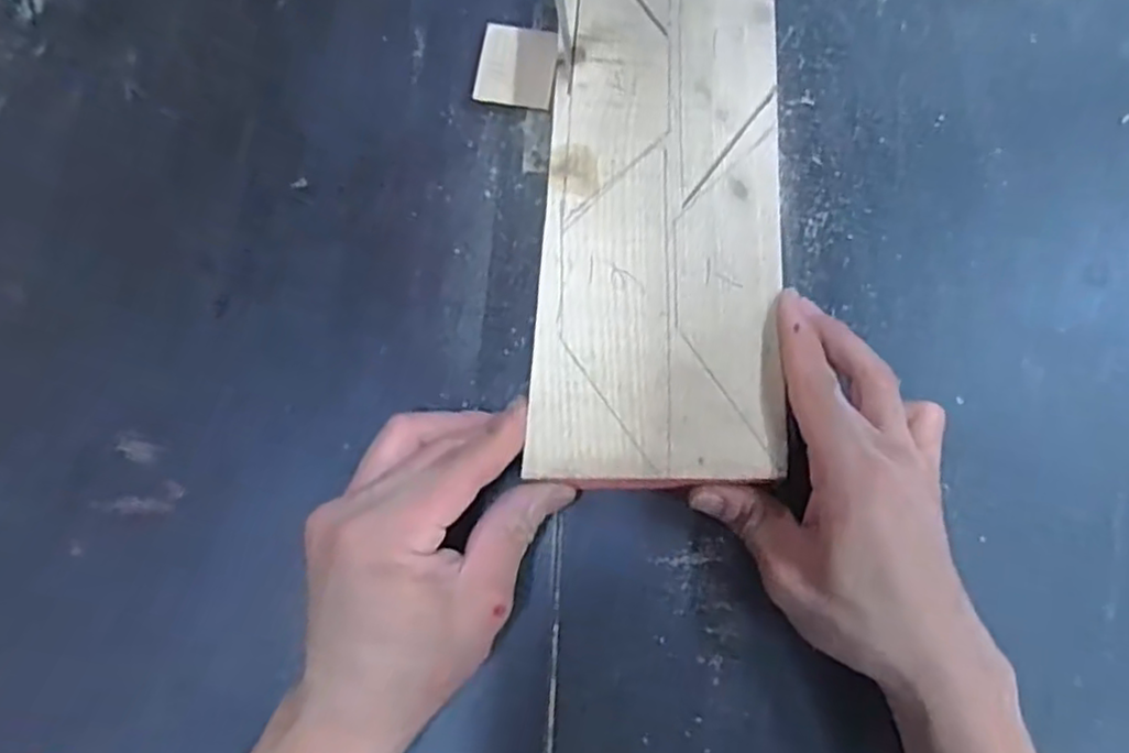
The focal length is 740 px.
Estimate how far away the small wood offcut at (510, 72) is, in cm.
41.5
